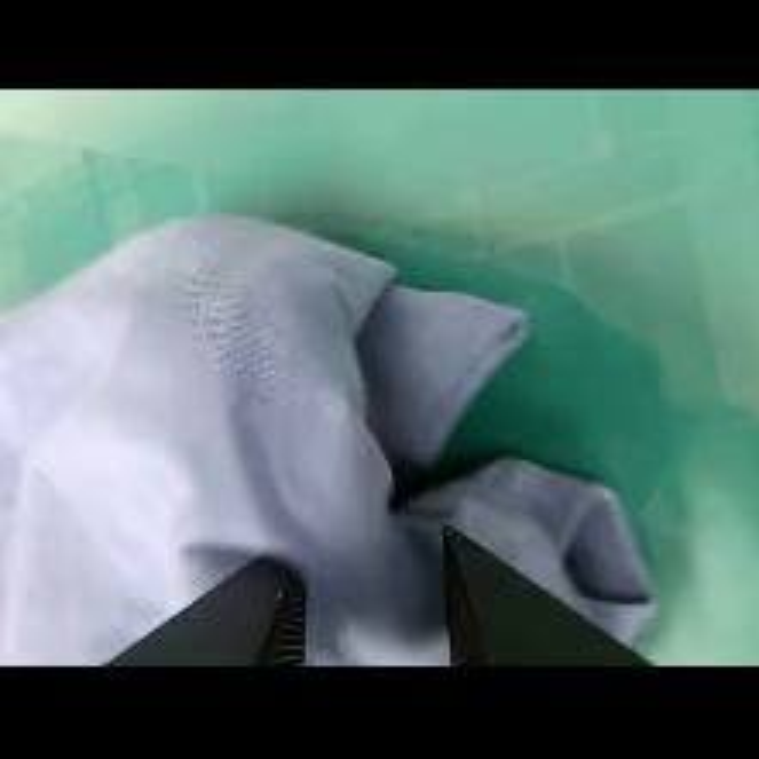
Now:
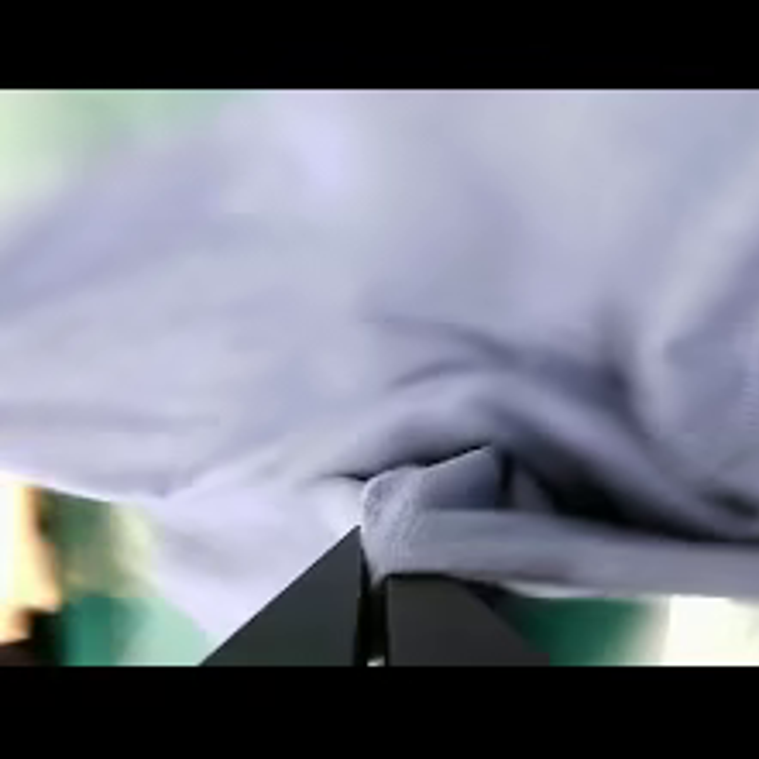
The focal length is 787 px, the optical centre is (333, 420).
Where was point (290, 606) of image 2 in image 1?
on the gripper
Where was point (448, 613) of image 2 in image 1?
on the gripper
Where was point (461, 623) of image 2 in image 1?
on the gripper
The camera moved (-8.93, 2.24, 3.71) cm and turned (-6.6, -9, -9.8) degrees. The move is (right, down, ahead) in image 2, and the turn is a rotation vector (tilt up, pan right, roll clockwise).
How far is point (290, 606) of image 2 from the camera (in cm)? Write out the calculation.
Same point in image 1: it moves with the camera, so can't triangulate
Depth by eye ~ 14.9 cm
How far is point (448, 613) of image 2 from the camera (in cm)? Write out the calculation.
Same point in image 1: it moves with the camera, so can't triangulate
Depth by eye ~ 14.4 cm
